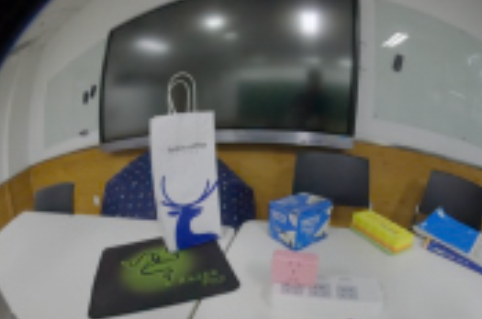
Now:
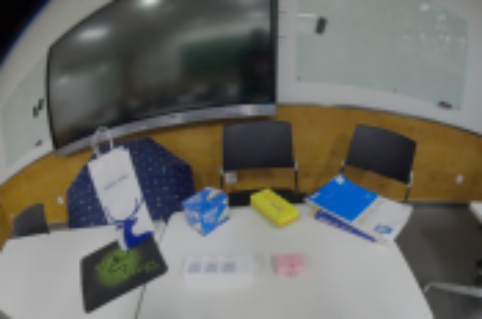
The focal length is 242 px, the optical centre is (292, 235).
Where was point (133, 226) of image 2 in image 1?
[193, 219]
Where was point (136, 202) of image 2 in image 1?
[207, 185]
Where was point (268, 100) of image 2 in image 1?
[346, 132]
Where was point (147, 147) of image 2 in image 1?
hidden
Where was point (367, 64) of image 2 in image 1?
[439, 108]
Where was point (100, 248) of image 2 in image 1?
[135, 243]
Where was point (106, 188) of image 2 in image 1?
[170, 150]
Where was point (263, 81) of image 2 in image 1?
[342, 110]
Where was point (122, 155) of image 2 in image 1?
[203, 117]
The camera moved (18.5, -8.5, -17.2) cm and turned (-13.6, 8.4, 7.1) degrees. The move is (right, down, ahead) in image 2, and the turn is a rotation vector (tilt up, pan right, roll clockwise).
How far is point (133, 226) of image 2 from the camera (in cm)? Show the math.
Same point in image 1: (193, 219)
Lens distortion: too large to triangulate
Depth: about 60.1 cm
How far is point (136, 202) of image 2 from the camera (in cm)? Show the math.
Same point in image 1: (207, 185)
Lens distortion: too large to triangulate
Depth: about 58.0 cm
